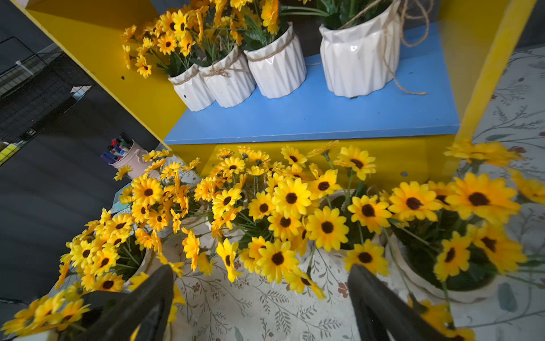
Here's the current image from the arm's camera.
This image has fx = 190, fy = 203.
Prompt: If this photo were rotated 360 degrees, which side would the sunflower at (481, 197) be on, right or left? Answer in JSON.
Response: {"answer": "right"}

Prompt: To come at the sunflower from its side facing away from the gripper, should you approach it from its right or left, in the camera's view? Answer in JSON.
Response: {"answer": "right"}

